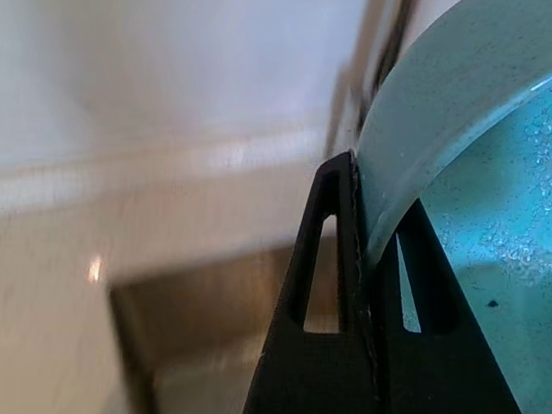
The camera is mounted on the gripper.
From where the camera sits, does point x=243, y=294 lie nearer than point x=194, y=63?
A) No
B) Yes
A
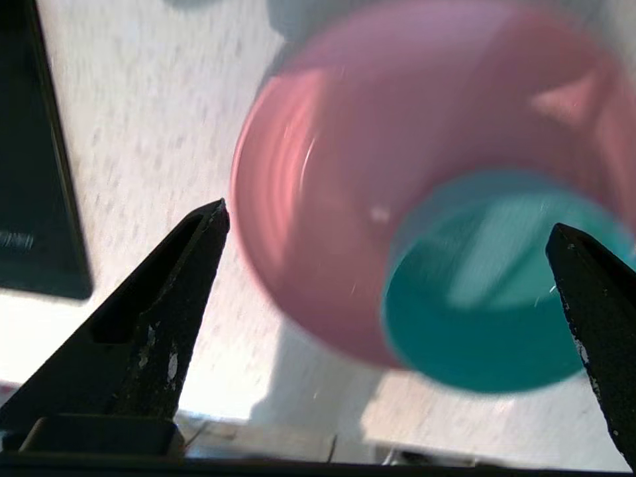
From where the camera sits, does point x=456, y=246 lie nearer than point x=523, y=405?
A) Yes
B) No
A
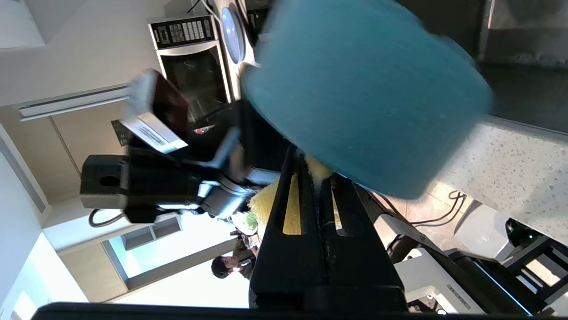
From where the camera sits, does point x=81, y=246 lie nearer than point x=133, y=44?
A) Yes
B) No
B
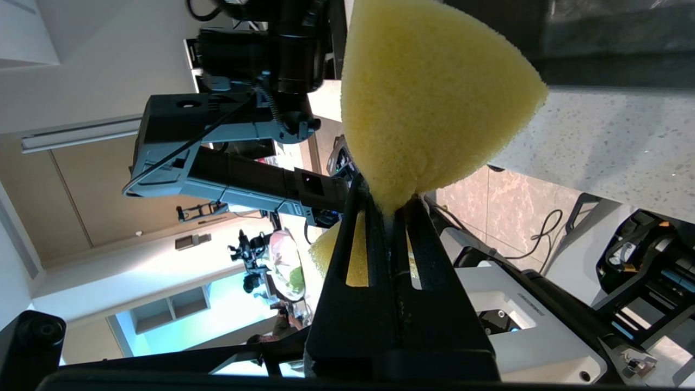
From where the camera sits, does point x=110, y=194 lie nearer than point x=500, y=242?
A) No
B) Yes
A
